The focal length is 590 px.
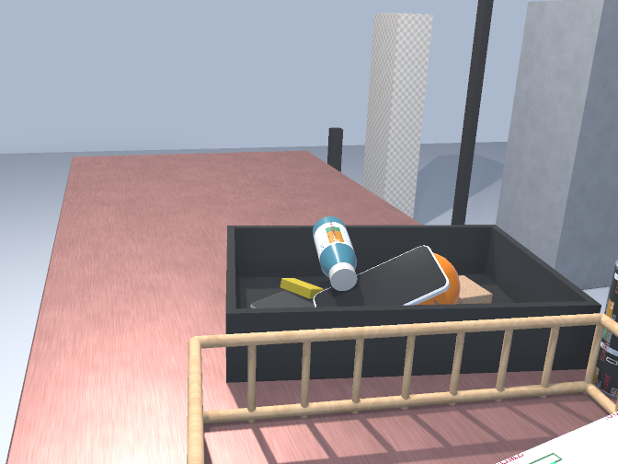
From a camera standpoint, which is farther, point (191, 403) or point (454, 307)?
point (454, 307)

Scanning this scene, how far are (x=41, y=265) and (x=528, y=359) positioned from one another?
231.8 centimetres

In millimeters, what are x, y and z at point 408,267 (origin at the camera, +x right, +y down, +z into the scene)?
(111, 39, 661)

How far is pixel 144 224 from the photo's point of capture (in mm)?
1026

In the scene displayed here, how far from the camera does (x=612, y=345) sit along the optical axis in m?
0.568

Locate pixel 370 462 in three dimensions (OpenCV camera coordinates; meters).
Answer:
(0.050, 0.187, 0.482)

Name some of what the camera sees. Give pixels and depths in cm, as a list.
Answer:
- block [300, 287]: 74.4 cm
- phone [392, 283]: 65.5 cm
- bottle [336, 252]: 67.6 cm

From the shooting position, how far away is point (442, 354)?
0.602 m

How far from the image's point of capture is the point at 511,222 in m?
2.618

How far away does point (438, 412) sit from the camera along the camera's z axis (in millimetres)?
548

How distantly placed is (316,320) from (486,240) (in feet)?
1.231

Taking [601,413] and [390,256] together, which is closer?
[601,413]

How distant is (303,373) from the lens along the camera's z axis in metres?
0.518

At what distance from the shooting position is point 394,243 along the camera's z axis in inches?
32.64

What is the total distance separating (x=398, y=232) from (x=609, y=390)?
1.100 ft

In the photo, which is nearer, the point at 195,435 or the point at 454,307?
the point at 195,435

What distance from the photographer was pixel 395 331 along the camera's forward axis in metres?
0.519

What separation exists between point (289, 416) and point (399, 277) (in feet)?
0.681
